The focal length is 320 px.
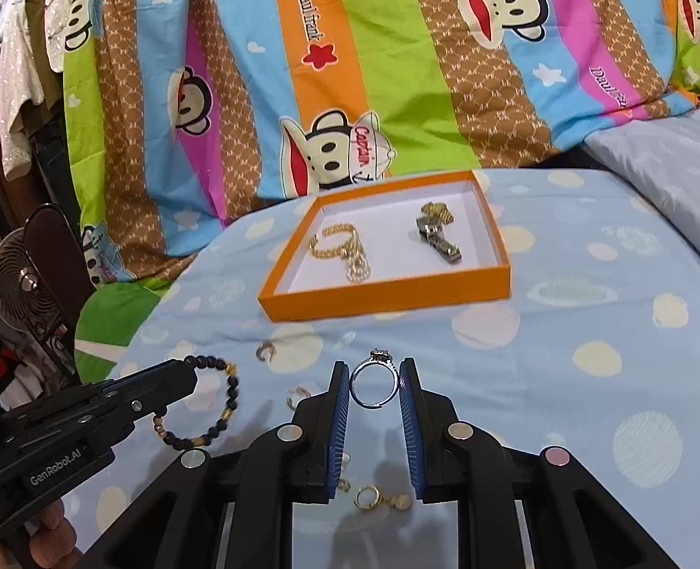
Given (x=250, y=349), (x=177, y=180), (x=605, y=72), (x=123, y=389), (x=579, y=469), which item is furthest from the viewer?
(x=177, y=180)

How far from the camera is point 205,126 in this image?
65.3 cm

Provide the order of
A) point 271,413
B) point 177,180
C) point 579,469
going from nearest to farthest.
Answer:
point 579,469 < point 271,413 < point 177,180

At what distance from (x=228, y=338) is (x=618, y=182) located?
51.3 cm

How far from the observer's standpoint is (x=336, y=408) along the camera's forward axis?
3.57 inches

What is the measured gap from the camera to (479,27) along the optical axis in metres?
0.429

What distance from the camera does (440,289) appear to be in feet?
0.754

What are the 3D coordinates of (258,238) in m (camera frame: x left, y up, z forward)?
(0.137, 0.069, 0.462)

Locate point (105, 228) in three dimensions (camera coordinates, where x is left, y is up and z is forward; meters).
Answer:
(0.525, 0.122, 0.529)

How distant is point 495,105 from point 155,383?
0.590 meters

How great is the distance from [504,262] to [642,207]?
0.234m

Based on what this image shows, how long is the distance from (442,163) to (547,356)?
1.342 ft

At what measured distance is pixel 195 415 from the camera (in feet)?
0.764

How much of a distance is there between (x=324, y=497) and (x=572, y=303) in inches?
8.61

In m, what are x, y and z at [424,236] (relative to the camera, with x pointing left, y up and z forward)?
(-0.076, 0.049, 0.318)

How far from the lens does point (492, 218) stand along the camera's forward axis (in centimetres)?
26.3

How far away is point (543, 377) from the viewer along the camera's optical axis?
164 mm

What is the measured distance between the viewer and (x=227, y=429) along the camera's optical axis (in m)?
0.213

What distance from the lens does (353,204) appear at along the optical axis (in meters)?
0.419

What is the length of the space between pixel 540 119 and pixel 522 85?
3.84 inches

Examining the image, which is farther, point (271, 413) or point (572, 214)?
point (572, 214)

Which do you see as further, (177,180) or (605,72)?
(177,180)

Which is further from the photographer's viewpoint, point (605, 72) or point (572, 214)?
point (605, 72)
